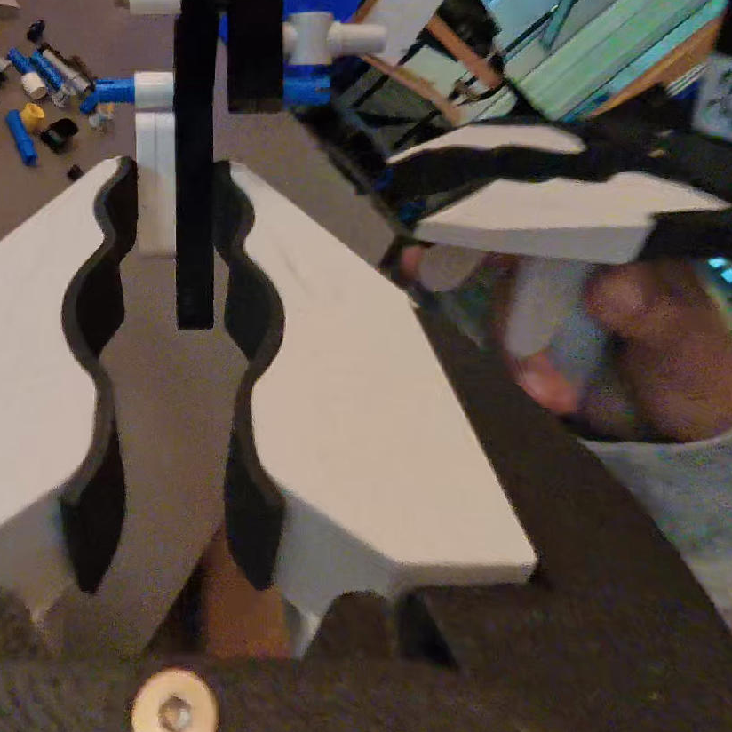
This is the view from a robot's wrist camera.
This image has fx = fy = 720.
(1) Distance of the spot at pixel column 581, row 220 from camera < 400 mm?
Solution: yep
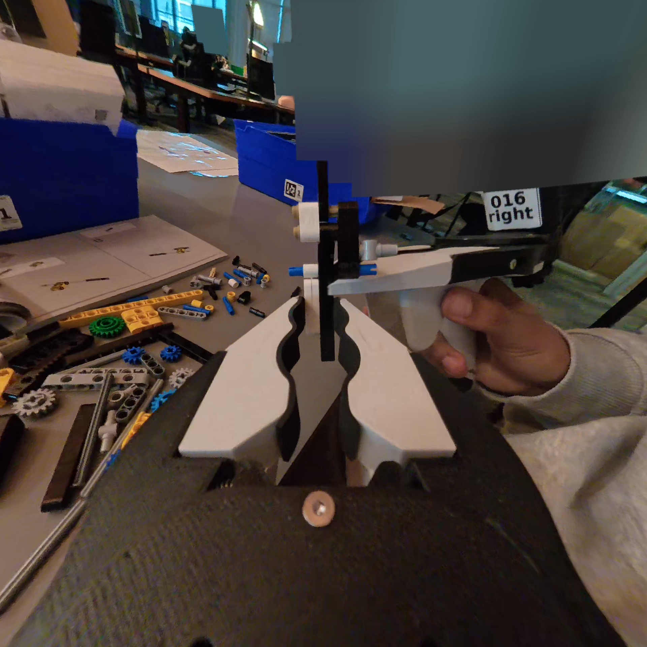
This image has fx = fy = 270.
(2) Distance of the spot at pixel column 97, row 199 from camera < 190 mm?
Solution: nope
